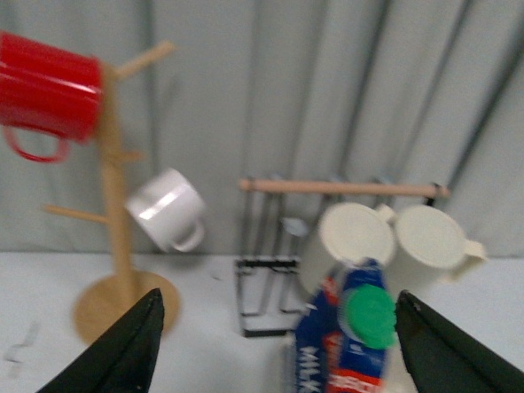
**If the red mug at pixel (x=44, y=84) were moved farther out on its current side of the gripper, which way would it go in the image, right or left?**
left

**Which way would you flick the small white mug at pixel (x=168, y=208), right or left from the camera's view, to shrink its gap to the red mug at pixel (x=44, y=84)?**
left

